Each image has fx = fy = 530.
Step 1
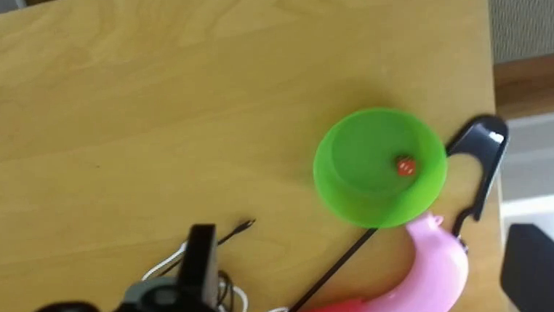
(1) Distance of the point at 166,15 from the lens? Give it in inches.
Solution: 19.8 inches
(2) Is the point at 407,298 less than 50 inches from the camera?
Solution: yep
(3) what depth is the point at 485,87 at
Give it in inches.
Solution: 20.2 inches
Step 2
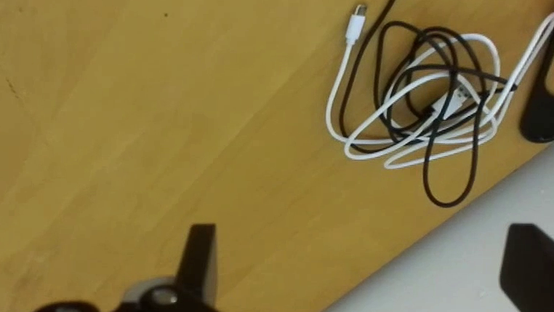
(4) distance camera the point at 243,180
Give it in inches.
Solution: 18.1 inches
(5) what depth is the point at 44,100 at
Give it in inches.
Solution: 15.7 inches
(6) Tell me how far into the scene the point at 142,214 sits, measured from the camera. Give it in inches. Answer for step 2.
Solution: 18.8 inches
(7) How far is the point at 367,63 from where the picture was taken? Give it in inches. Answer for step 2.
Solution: 15.7 inches
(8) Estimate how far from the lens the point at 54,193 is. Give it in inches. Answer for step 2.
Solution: 17.9 inches
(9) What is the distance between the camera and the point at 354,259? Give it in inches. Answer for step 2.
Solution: 21.0 inches
